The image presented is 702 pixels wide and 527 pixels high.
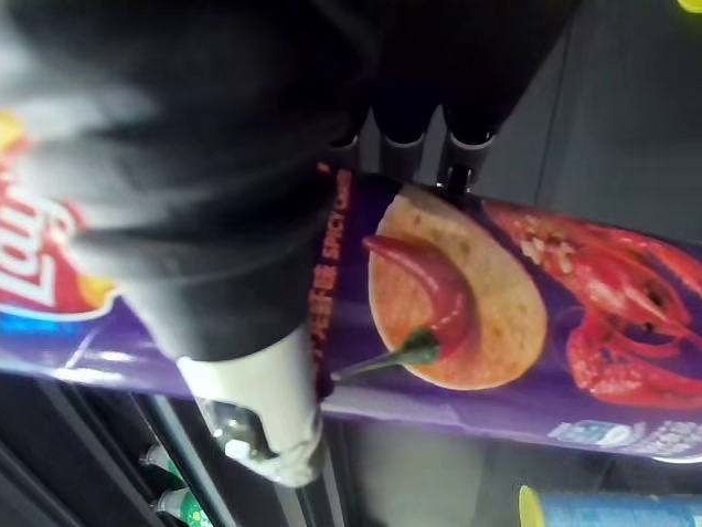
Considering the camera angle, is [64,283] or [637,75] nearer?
[64,283]

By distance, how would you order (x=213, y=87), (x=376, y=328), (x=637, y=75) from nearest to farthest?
(x=213, y=87) < (x=376, y=328) < (x=637, y=75)

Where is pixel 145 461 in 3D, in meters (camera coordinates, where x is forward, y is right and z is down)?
(0.481, -0.308, 0.295)

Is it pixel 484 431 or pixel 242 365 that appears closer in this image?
pixel 242 365

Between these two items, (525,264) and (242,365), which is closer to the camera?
(242,365)

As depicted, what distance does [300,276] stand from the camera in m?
0.065

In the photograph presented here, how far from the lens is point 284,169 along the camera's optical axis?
2.11 inches

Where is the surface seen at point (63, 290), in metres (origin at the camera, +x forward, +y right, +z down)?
(0.073, -0.064, 0.006)

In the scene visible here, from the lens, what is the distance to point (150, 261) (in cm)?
5.1

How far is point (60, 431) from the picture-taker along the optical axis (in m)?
0.513

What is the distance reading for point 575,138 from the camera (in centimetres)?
38.8

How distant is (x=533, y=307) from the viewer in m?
0.094

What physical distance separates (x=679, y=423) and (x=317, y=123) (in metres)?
0.127

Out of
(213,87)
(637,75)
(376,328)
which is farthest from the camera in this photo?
(637,75)

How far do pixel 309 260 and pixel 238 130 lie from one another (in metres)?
0.028

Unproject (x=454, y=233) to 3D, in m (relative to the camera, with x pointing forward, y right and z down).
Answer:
(0.097, 0.029, -0.008)

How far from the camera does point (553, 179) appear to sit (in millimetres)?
413

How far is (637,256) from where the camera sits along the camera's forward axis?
0.102 m

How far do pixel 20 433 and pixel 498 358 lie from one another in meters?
0.669

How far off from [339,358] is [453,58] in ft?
0.245

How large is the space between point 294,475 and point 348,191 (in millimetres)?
77

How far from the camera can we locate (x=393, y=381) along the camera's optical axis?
0.283 feet

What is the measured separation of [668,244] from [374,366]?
4.06 inches
